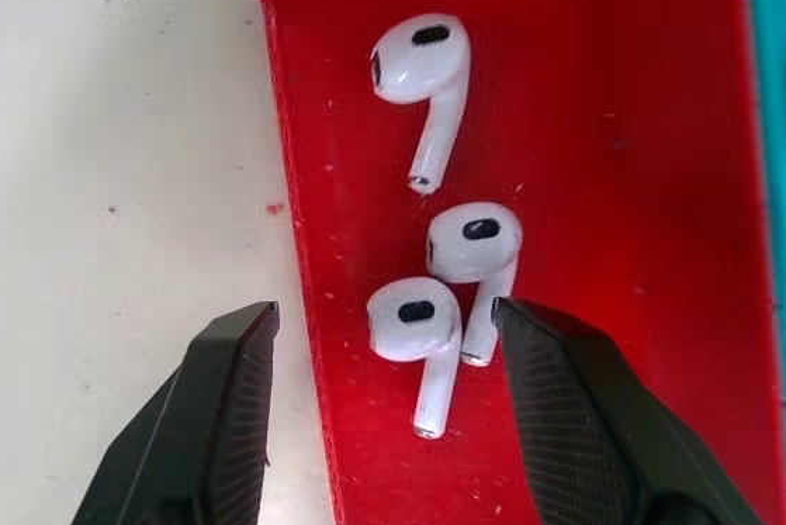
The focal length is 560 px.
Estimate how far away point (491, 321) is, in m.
0.116
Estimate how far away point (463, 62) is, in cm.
11.0
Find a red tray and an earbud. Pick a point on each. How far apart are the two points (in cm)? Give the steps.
Red tray: at (609, 125), depth ≈ 12.1 cm
Earbud: at (421, 58), depth ≈ 10.8 cm
Gap across the image ≈ 4.4 cm
Depth gap = 12.1 - 10.8 = 1.3 cm
Distance = √(gap across the image² + depth gap²) = √(4.4² + 1.3²) = 4.6 cm
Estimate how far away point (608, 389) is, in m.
0.068
